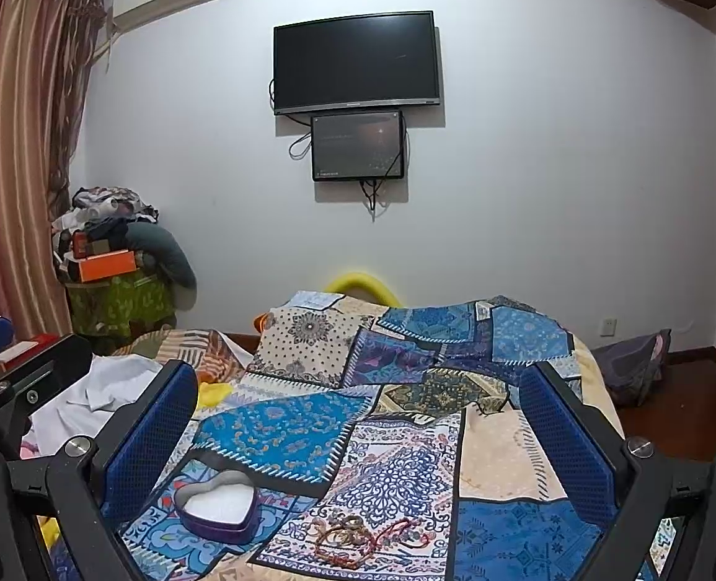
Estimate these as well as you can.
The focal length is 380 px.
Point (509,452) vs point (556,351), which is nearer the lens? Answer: Of point (509,452) and point (556,351), nearest the camera position is point (509,452).
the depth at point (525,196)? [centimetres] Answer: The range from the camera to point (525,196) is 153.3cm.
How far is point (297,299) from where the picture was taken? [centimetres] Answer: Point (297,299) appears at a camera distance of 104.0cm.
